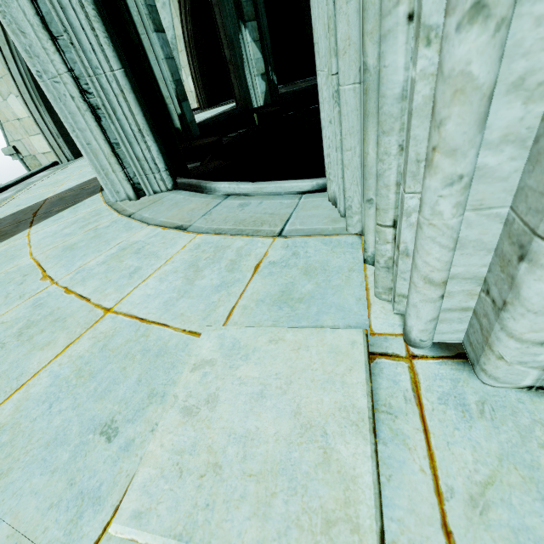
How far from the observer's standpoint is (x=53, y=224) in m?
3.41

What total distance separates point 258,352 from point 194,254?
45.9 inches

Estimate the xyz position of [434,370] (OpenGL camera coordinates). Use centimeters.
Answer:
(62, -38, -104)

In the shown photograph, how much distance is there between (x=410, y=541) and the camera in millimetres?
712

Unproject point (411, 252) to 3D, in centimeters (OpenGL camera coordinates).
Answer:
(53, 7, -103)

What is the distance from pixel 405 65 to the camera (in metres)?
0.76

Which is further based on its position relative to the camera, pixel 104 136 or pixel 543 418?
pixel 104 136

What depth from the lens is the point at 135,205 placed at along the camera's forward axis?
3.32m

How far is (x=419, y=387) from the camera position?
3.29 feet

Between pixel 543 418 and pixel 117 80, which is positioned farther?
pixel 117 80

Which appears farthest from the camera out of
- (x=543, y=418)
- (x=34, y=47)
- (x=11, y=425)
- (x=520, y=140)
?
(x=34, y=47)

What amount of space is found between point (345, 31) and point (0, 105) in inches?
374

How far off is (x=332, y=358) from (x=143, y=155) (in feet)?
10.6

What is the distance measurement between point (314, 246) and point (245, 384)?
1.05 meters

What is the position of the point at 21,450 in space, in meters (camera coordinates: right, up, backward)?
(-1.05, -0.75, -1.14)

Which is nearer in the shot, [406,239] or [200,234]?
[406,239]

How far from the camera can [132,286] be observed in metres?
1.94

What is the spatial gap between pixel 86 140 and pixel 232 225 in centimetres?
223

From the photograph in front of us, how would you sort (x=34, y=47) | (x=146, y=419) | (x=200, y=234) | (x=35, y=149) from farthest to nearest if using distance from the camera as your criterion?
(x=35, y=149) > (x=34, y=47) > (x=200, y=234) > (x=146, y=419)

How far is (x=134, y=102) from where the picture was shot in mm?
2906

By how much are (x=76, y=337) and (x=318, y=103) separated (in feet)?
32.6

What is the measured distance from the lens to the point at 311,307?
142cm

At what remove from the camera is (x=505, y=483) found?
759mm
